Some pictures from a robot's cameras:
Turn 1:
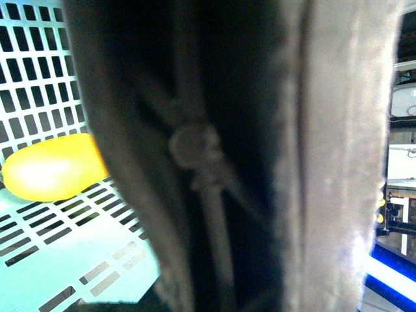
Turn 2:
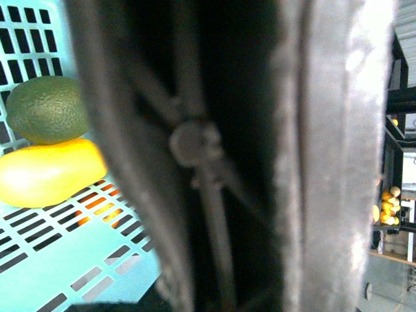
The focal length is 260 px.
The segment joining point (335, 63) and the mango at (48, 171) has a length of 0.251m.
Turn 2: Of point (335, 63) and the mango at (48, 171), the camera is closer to point (335, 63).
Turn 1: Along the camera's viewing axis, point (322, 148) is 0.084m out.
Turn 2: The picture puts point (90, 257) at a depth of 0.229m.
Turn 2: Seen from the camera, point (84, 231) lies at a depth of 0.251m.
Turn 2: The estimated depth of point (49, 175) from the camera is 0.236m.
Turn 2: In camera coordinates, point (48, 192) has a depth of 0.237m.
